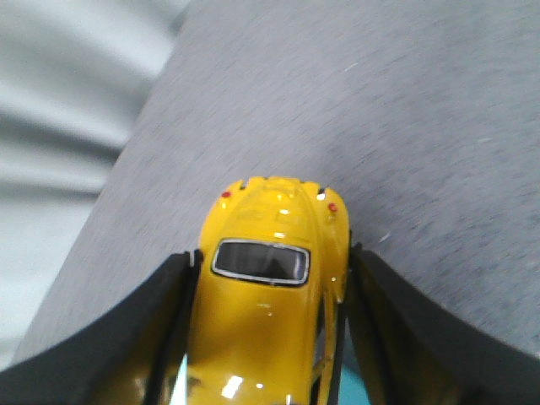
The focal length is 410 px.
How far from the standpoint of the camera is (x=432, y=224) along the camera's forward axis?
11.71 inches

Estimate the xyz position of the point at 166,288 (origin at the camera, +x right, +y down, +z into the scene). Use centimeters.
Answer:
(-2.4, 2.4, 9.5)

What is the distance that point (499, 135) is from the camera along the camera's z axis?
288 mm

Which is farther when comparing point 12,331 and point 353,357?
point 12,331

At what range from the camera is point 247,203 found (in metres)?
0.12

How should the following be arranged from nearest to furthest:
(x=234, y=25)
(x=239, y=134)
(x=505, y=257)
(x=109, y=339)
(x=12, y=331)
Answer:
1. (x=109, y=339)
2. (x=505, y=257)
3. (x=239, y=134)
4. (x=234, y=25)
5. (x=12, y=331)

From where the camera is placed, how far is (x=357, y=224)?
32.2 centimetres

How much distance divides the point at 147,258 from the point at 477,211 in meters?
0.30

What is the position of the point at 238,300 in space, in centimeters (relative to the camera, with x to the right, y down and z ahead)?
(-0.8, 2.8, 10.0)

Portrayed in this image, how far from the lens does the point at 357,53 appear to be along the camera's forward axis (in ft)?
1.14

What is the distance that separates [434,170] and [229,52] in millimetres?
228

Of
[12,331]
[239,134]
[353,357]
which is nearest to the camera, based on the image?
[353,357]

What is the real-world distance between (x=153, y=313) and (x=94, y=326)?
0.01 m

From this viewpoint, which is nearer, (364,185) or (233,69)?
(364,185)

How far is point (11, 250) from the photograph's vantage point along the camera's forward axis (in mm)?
410

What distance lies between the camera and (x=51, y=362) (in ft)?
0.22

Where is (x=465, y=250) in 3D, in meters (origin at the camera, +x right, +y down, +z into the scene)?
(0.133, 0.045, 0.285)

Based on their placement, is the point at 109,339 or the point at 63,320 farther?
the point at 63,320

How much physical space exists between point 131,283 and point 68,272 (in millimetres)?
92

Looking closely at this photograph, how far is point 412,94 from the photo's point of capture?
0.32 m

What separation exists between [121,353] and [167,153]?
36.8cm

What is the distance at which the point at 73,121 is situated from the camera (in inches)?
15.72

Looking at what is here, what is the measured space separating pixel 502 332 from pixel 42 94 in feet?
1.32
